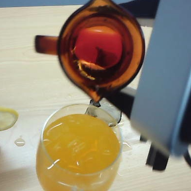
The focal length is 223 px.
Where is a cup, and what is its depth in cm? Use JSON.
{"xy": [82, 72], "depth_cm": 16.1}
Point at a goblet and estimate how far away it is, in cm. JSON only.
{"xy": [79, 151], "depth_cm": 18.0}
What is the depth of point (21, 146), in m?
0.376
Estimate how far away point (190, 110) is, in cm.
8.5
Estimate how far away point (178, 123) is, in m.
0.087
